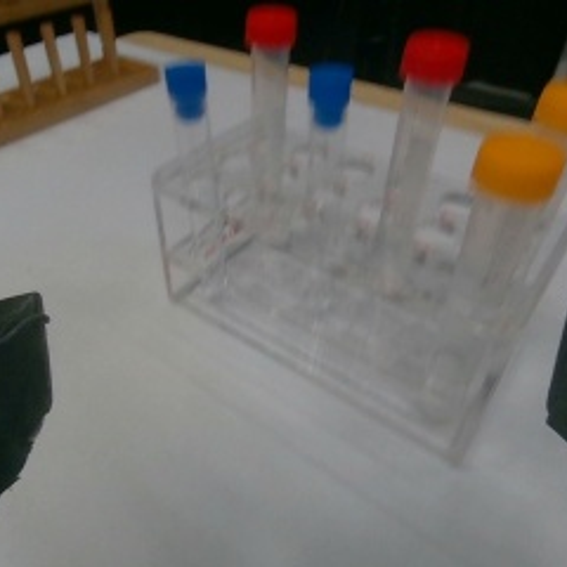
In image pixel coordinates, with x growing rightward, does the blue cap at (331, 76) have a larger x value than the red cap at (435, 57)? No.
From the camera's view, which side of the blue cap at (331, 76) should you push, right or left, to slide it toward the red cap at (435, 57)? Left.
